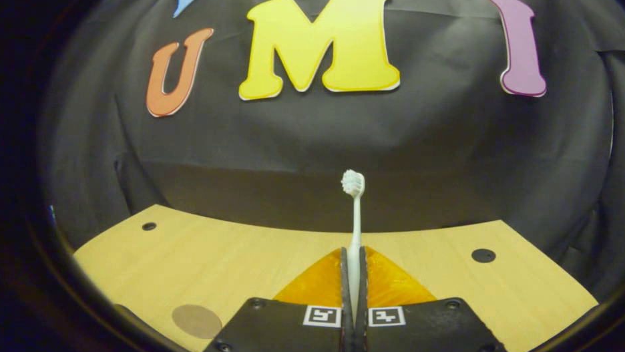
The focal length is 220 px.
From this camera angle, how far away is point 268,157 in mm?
465

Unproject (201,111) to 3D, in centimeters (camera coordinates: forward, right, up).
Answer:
(48.4, -29.9, 17.6)

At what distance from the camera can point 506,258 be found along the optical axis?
0.270 meters

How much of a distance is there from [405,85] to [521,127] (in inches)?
11.45

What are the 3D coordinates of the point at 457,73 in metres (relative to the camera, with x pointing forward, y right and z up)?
(0.289, 0.265, 0.220)

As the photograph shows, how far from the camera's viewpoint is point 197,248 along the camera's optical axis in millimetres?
436

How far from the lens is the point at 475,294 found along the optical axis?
223mm

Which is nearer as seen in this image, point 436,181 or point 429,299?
point 429,299

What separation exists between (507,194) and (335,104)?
18.84 inches

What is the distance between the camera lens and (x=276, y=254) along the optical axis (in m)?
0.432

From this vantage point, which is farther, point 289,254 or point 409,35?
point 289,254

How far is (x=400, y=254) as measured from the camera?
1.284 feet

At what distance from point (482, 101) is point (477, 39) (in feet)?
0.517

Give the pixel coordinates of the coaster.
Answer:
(196, 320)

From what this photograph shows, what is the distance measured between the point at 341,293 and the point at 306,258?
35.4 centimetres

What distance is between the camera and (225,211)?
1.853 ft

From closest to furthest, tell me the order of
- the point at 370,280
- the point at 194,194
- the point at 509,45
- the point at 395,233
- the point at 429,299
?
1. the point at 429,299
2. the point at 370,280
3. the point at 509,45
4. the point at 395,233
5. the point at 194,194

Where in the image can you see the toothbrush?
(354, 224)

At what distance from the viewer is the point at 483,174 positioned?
0.357 m
